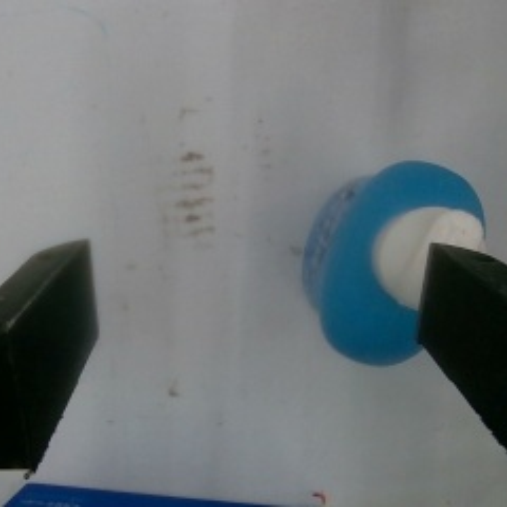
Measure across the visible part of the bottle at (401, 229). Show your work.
Real size: about 8.0 cm
Edges: (330, 341), (442, 167)
Apparent size = sqrt((442 - 330)^2 + (341 - 167)^2) = 207 px
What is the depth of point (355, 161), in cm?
32.5
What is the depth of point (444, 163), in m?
0.32
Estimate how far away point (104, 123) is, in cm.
34.9
